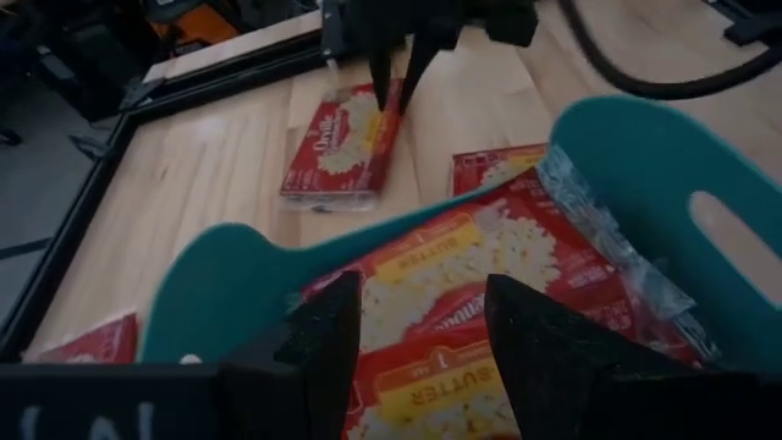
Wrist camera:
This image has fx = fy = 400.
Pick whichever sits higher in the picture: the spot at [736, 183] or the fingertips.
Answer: In the picture, the spot at [736, 183] appears higher than the fingertips.
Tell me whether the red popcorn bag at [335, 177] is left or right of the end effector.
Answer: Left for the red popcorn bag at [335, 177].
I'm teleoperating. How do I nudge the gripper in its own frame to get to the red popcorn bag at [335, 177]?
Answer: Move the gripper 6.6 cm left, 3.2 cm down and 27.1 cm forward.
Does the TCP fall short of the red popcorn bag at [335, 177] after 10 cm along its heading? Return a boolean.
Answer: true
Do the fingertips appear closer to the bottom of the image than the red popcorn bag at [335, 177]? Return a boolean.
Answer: True.
